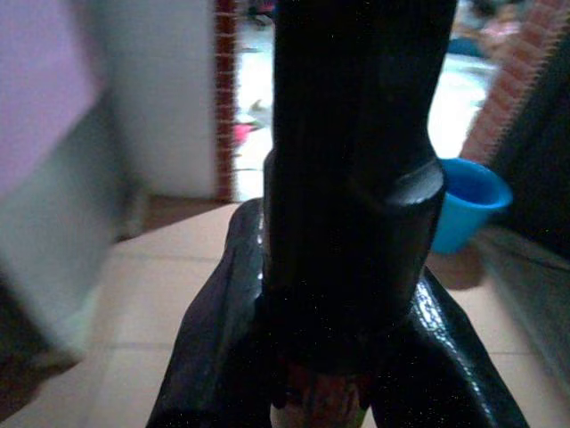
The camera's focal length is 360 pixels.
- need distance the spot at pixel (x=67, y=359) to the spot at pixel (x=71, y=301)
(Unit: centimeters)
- 13.9 cm
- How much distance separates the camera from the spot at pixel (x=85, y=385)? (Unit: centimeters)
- Approximately 81.7 cm.
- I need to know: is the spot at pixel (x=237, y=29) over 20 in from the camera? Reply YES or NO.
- YES
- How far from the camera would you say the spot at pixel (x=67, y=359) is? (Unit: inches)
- It's roughly 32.7 in from the lens.
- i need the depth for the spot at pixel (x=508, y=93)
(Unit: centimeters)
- It's roughly 115.8 cm from the lens.
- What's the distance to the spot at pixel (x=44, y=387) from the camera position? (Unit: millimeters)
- 812 mm.
